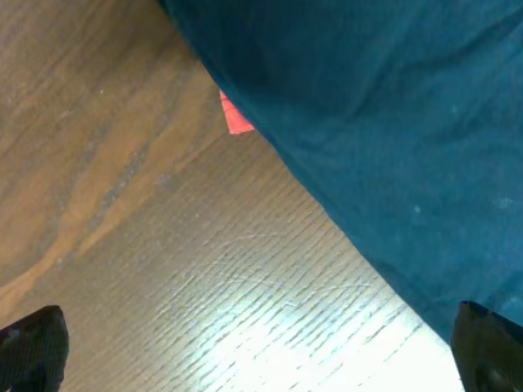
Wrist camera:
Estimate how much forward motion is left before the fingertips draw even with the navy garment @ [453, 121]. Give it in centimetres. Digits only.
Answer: 13.0
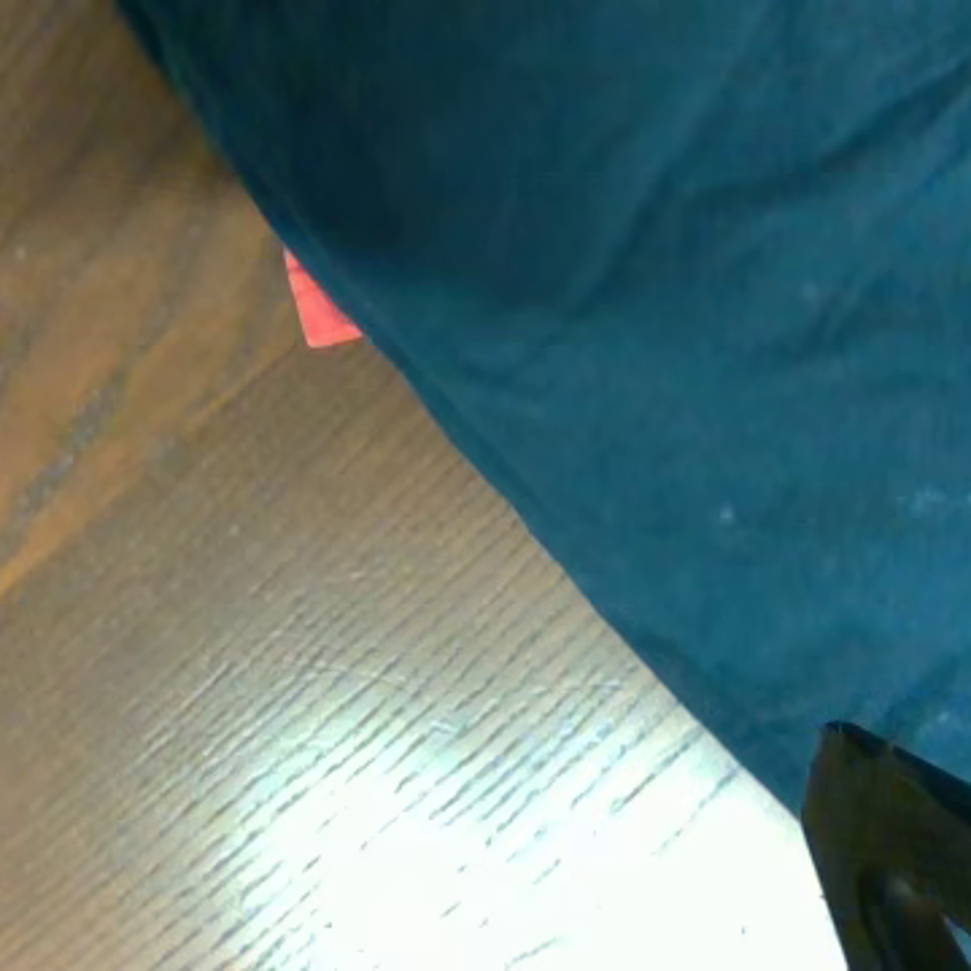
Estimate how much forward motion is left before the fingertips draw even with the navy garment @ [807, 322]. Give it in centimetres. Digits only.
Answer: 13.0
